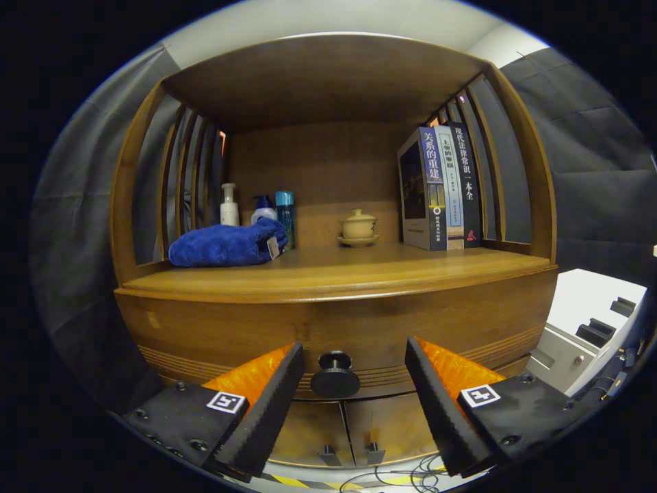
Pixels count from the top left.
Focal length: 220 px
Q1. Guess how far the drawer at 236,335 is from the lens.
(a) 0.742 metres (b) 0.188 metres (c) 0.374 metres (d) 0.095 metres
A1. b

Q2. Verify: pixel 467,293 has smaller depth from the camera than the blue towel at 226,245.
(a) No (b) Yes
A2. b

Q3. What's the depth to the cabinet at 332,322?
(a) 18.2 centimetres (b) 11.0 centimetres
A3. a

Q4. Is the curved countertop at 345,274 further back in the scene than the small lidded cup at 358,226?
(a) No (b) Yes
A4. a

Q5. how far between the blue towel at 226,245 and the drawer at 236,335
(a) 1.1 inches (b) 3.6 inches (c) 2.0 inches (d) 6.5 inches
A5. d

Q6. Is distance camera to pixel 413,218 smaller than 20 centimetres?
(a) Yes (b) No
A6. b

